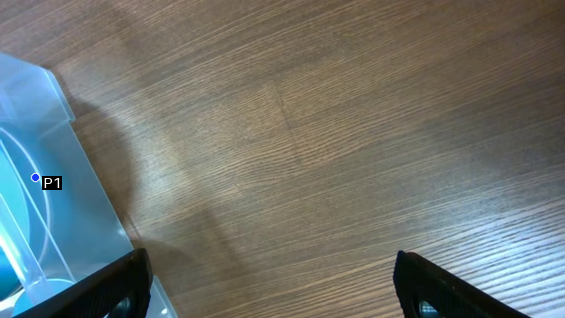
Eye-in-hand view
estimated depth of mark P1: 26.3 cm
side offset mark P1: 22.7 cm to the left
